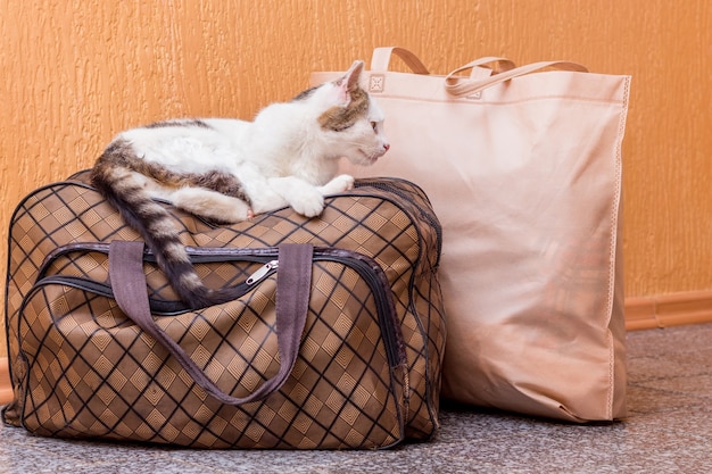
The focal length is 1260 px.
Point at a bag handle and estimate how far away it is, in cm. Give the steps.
Position in the image: (284, 312)
Opposite edges: (114, 291), (303, 327)
Span in the image = √((303 − 114)² + (327 − 291)²) = 192 px
Actual span ≈ 20.1 cm
Distance from the camera = focal length × actual span / span in the image = 1260 × 20.1 / 192 = 131.9 cm
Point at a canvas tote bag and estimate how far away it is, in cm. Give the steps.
Position in the image: (520, 225)
Opposite edges: (475, 61), (571, 420)
Span in the image = √((571 − 475)² + (420 − 61)²) = 372 px
Actual span ≈ 42.9 cm
Distance from the camera = focal length × actual span / span in the image = 1260 × 42.9 / 372 = 145.3 cm
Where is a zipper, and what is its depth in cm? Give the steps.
Position in the image: (255, 279)
Opposite edges: (43, 265), (391, 296)
Span in the image = √((391 − 43)² + (296 − 265)²) = 349 px
Actual span ≈ 37.0 cm
Distance from the camera = focal length × actual span / span in the image = 1260 × 37.0 / 349 = 133.6 cm
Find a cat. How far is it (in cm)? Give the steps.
Position in the image: (239, 169)
Opposite edges: (121, 213), (382, 115)
Span in the image = √((382 − 121)² + (213 − 115)²) = 279 px
Actual span ≈ 32.1 cm
Distance from the camera = focal length × actual span / span in the image = 1260 × 32.1 / 279 = 145.0 cm
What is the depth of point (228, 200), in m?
1.412
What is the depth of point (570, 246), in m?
1.448
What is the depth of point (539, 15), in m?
1.930
